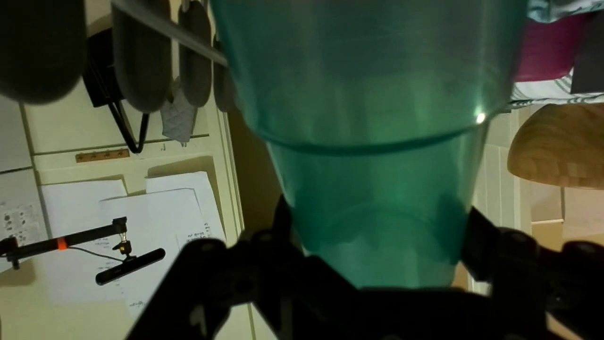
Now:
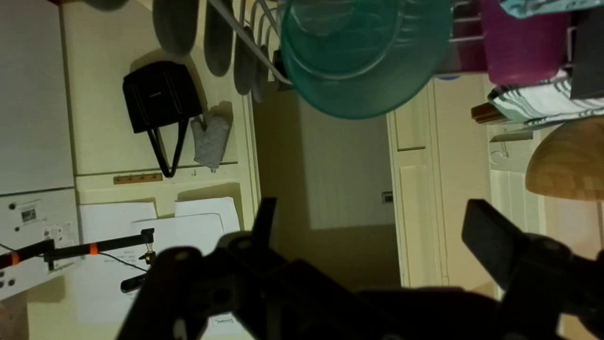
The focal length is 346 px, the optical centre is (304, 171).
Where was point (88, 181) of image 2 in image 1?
[48, 160]
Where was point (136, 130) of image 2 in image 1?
[95, 104]
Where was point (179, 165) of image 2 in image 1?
[146, 140]
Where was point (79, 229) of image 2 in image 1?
[43, 211]
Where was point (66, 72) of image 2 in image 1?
hidden
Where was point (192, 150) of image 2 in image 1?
[160, 124]
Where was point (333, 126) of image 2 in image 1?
hidden
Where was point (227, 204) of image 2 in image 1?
[201, 179]
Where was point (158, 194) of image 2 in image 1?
[126, 171]
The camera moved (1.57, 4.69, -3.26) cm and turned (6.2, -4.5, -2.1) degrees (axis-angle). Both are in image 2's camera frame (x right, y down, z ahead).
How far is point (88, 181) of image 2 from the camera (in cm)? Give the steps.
Match in image 1: (48, 160)
Lens distortion: small
Corrected for the turn = (48, 160) rotated by (-6.2, 4.5, 2.1) degrees = (87, 189)
Disparity in y = 189 - 181 = 8 px, too small to triangulate
Depth ≈ 221.6 cm
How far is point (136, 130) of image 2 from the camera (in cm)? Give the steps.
Match in image 1: (95, 104)
Lens distortion: small
Corrected for the turn = (95, 104) rotated by (-6.2, 4.5, 2.1) degrees = (135, 138)
Disparity in y = 138 - 130 = 8 px, too small to triangulate
Depth ≈ 210.3 cm
